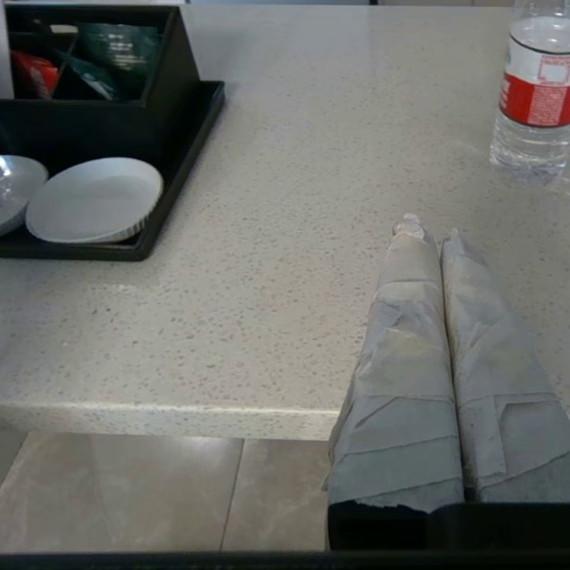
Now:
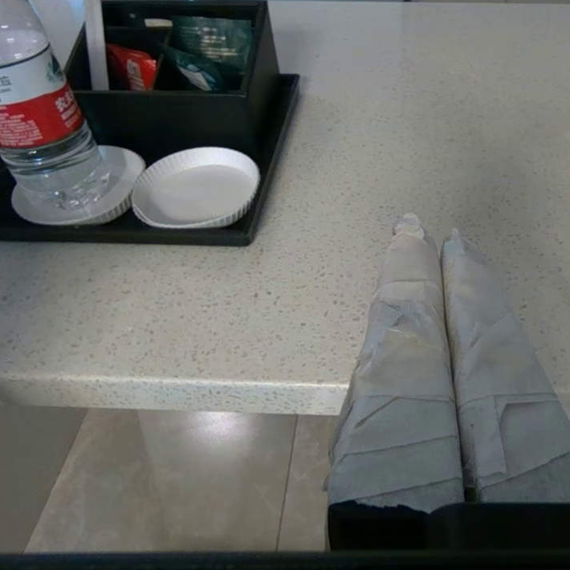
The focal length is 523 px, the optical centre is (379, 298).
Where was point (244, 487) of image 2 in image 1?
[191, 485]
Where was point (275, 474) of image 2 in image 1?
[223, 473]
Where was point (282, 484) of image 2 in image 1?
[229, 482]
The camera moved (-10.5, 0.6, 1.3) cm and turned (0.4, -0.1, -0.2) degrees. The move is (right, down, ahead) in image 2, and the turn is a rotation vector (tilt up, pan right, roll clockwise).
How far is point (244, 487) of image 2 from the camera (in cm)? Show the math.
Same point in image 1: (191, 485)
Lens distortion: small
Corrected for the turn = (191, 485) rotated by (-0.4, 0.1, 0.2) degrees = (191, 488)
Disparity in x = 191 - 244 = -53 px
Pixels from centre = 191 - 379 = -188 px
Depth = (focal length * move right - pixels from centre * move ahead) / disparity = (523 * (-10.5) - (-188) * 1.3) / (-53) = (-5491.5 - (-244.4)) / (-53) = -5247.1 / (-53) = 99.0 cm
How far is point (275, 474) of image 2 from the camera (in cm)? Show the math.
Same point in image 1: (223, 473)
Lens distortion: small
Corrected for the turn = (223, 473) rotated by (-0.4, 0.1, 0.2) degrees = (223, 476)
Disparity in x = 223 - 275 = -52 px
Pixels from centre = 223 - 379 = -156 px
Depth = (focal length * move right - pixels from centre * move ahead) / disparity = (523 * (-10.5) - (-156) * 1.3) / (-52) = (-5491.5 - (-202.8)) / (-52) = -5288.7 / (-52) = 101.7 cm
